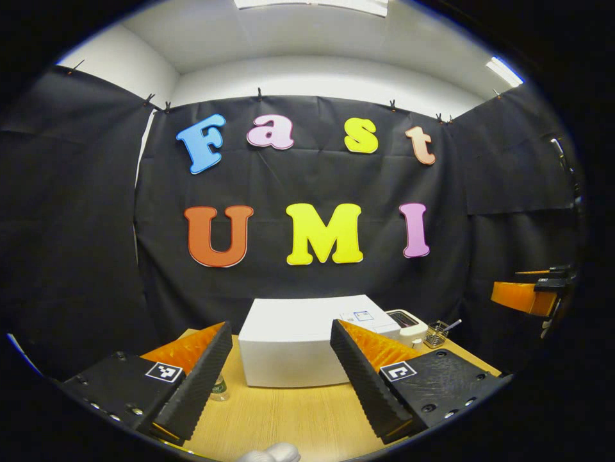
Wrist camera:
Give the range difference of the spot at pixel (384, 158) relative to the spot at pixel (224, 284).
Answer:
14.8cm
what depth is the spot at pixel (291, 205) at
Answer:
84.4cm
which one is more distant the spot at pixel (197, 246) or the spot at pixel (369, 90)
Answer:
the spot at pixel (369, 90)
distance from camera to the spot at pixel (204, 153)?
Answer:
77.7cm
What's the range from the camera to the spot at pixel (337, 179)?
Answer:
87.9cm
